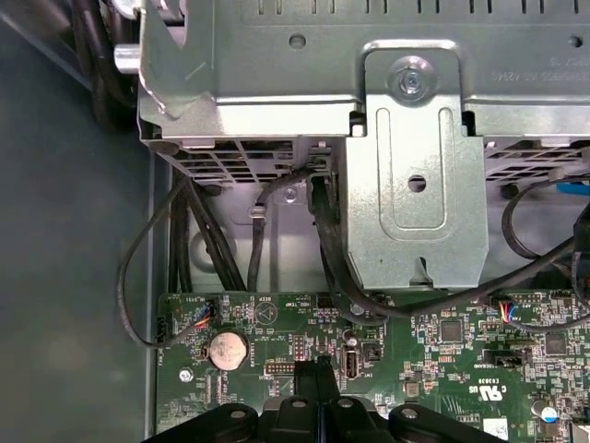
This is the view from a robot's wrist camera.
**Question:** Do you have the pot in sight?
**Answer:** no

**Question:** At which pixel can you see a metal drive cage, and how far away, in inches?
**Answer:** column 405, row 158, 5.0 inches

